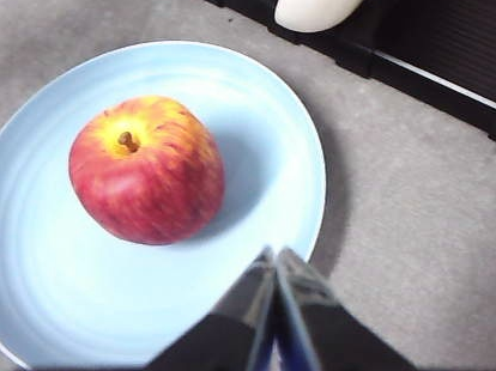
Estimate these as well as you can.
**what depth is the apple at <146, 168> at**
approx. 24.3 cm

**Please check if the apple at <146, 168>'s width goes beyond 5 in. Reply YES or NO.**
NO

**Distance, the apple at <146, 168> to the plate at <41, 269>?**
approx. 10.4 cm

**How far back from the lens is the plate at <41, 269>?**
approx. 29.6 cm

